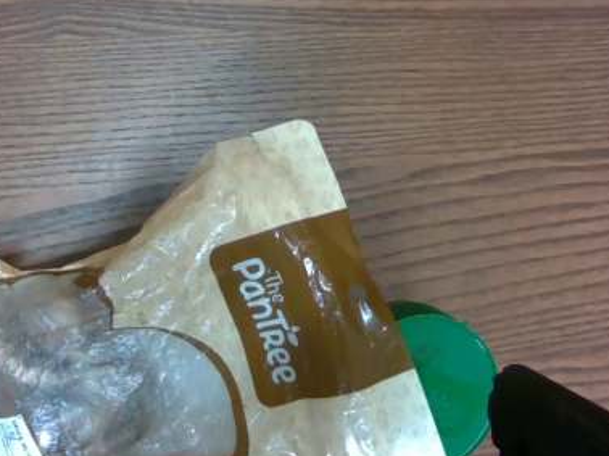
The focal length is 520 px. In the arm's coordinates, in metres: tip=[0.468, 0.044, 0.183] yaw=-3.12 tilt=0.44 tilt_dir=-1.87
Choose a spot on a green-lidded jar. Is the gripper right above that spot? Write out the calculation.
Green-lidded jar: pixel (451, 358)
Going straight down, the gripper lands at: (198, 279)
Gap right in the picture ≈ 0.101 m
Gap up in the picture ≈ -0.030 m
Picture right, in the arm's axes = (cos(yaw), sin(yaw)) = (cos(-3.12), sin(-3.12)) = (-1.000, -0.022)
Picture up, in the arm's axes = (-sin(yaw), cos(yaw)) = (0.022, -1.000)
Move = gap right × picture right + gap up × picture up = 0.101 × (-1.000, -0.022) + (-0.030) × (0.022, -1.000) = (-0.102, 0.028) m
New position = tip + move = (0.468, 0.044) + (-0.102, 0.028) = (0.366, 0.072) m
Length of the move = √((-0.102)² + 0.028²) = 0.106 m
Lined up (within 0.02 m)? 0.106 ≥ 0.02, so no
